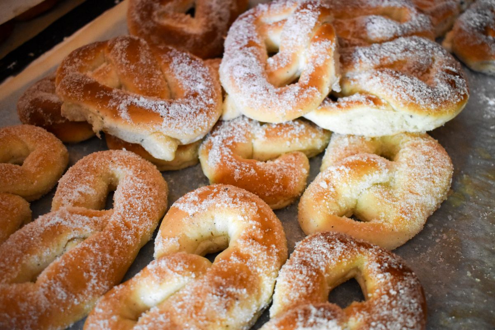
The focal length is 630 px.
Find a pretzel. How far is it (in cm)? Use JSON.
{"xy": [140, 95], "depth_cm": 45.0}
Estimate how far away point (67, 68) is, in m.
0.459
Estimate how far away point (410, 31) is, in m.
0.514
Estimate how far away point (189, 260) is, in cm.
38.4
